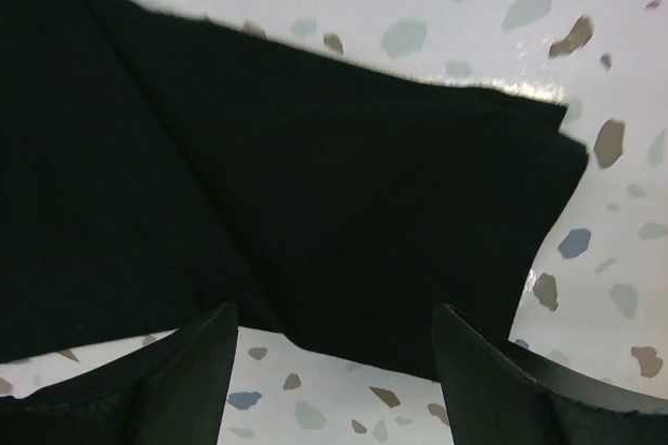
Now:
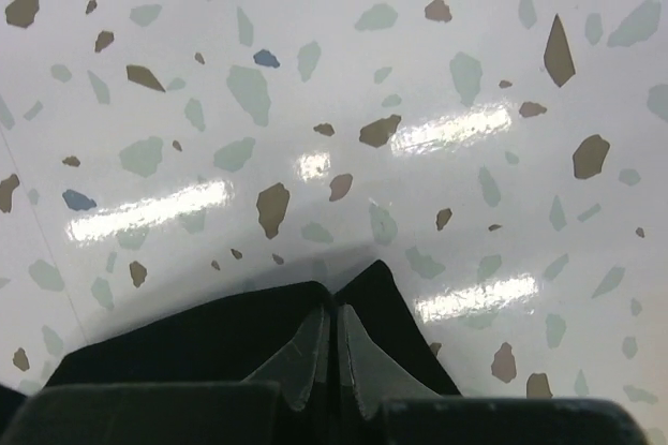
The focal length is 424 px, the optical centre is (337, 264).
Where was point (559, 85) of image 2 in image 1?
out of view
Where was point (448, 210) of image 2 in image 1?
out of view
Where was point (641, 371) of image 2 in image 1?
out of view
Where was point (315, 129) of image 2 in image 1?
out of view
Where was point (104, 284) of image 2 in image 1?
out of view
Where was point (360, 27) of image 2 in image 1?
out of view
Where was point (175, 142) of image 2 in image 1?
out of view
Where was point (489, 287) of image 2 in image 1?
out of view
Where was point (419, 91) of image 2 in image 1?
out of view
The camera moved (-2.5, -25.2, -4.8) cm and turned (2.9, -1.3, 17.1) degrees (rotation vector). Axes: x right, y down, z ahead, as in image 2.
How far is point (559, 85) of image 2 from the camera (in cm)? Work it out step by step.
Match in image 1: out of view, so can't triangulate
Depth by eye ~ 17.4 cm
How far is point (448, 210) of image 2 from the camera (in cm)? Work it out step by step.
Match in image 1: out of view, so can't triangulate
Depth by eye ~ 18.8 cm
